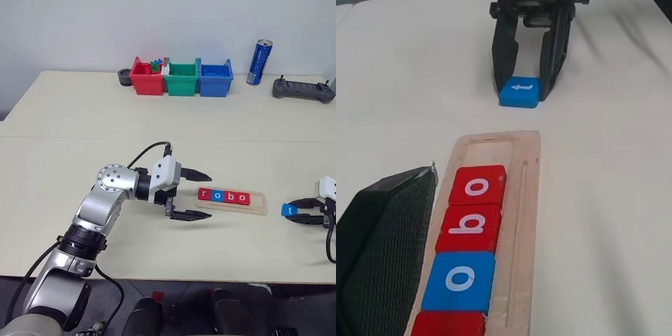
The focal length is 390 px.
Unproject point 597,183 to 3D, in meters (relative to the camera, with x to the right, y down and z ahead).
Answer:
(0.060, 0.010, 0.250)

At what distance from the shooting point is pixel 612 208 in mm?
234

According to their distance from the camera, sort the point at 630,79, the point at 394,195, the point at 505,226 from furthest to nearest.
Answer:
the point at 630,79
the point at 505,226
the point at 394,195

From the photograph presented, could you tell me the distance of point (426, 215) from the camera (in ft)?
0.332

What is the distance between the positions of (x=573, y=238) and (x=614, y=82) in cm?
16.8

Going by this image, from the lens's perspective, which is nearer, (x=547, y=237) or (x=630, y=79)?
(x=547, y=237)

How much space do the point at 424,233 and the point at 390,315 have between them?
2.6 cm

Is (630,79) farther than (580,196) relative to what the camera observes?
Yes

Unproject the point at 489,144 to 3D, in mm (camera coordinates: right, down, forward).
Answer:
(-11, -18, 301)

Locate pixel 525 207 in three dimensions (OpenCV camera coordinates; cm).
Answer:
(1.3, 2.4, 24.5)

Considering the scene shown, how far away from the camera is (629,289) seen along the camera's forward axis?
0.197 m

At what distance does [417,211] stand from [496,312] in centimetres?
12.1

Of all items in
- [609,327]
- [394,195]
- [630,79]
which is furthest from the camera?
[630,79]

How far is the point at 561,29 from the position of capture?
32.7cm

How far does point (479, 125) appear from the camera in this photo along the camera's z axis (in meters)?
0.324

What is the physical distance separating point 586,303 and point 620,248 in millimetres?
37

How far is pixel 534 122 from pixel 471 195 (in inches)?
3.63

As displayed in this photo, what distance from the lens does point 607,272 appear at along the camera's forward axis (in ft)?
0.675

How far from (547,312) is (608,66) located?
241 millimetres

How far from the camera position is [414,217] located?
91 mm

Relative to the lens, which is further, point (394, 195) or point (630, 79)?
point (630, 79)

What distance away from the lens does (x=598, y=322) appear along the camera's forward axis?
7.42 inches

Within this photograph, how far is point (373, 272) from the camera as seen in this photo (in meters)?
0.070
